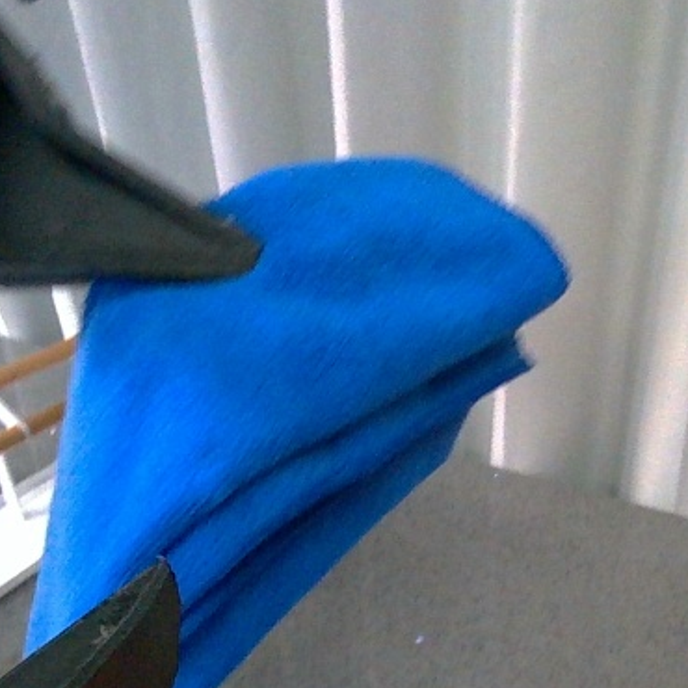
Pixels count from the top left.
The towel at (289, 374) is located 4 inches from the end effector's fingertips.
